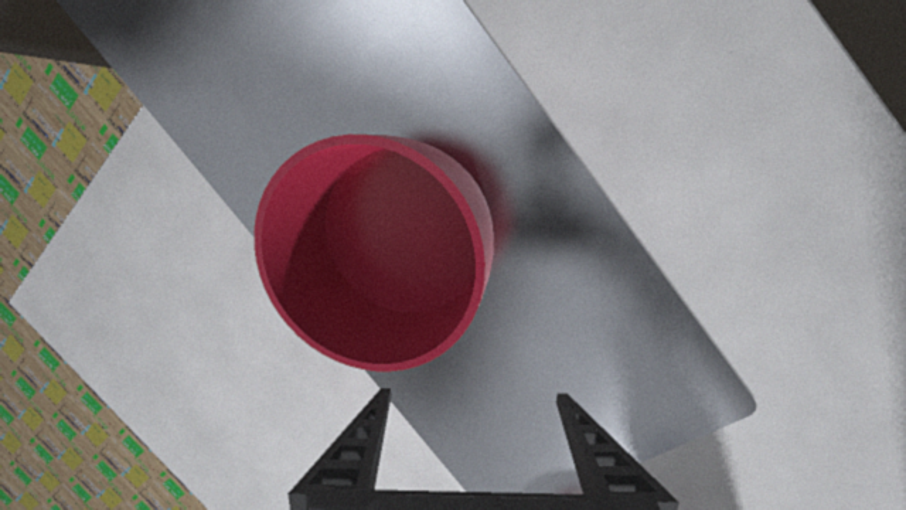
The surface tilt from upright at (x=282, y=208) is 1 deg.
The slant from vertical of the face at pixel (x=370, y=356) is 2 deg.
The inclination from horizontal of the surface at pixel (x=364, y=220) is 0 deg.
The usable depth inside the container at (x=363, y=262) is 6 centimeters.
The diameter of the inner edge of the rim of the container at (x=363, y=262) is 11 centimeters.
